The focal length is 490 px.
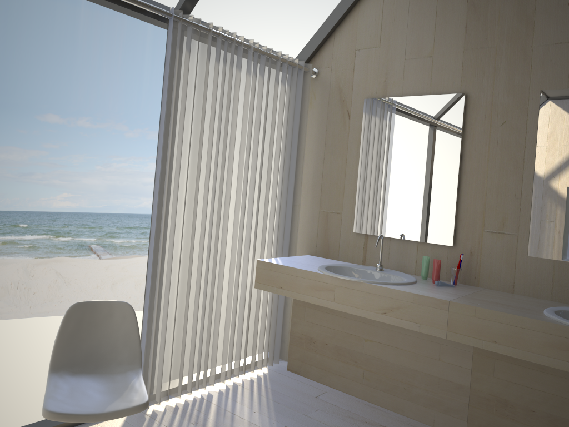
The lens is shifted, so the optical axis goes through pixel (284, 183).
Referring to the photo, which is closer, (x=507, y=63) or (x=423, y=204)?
(x=507, y=63)

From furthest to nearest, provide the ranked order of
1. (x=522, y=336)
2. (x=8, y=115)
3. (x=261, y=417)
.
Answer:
(x=8, y=115), (x=261, y=417), (x=522, y=336)

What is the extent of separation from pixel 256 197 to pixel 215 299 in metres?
0.67

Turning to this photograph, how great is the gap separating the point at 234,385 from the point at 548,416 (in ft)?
5.59

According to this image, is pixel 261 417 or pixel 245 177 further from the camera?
pixel 245 177

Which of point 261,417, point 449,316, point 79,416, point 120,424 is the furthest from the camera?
point 261,417

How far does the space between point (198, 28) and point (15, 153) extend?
33.9ft

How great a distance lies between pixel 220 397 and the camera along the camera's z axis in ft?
9.27

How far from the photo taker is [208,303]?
2.85 metres

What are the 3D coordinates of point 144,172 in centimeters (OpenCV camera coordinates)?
(-367, -31, 1287)

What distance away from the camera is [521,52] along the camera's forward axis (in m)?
2.63

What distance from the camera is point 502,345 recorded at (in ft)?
6.90

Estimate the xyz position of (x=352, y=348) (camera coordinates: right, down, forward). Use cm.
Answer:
(41, 101, 302)

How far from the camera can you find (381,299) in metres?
2.48

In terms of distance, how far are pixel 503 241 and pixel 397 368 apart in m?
0.94

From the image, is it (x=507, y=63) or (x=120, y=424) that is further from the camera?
(x=507, y=63)

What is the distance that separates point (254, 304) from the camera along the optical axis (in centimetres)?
317

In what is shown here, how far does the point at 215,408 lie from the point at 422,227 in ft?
5.07

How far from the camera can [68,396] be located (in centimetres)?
183

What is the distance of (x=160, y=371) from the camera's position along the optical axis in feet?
8.52

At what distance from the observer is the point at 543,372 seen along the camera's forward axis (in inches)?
92.5

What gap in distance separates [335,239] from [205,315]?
999 millimetres

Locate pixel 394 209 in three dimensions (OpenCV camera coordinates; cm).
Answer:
(68, 16, 301)
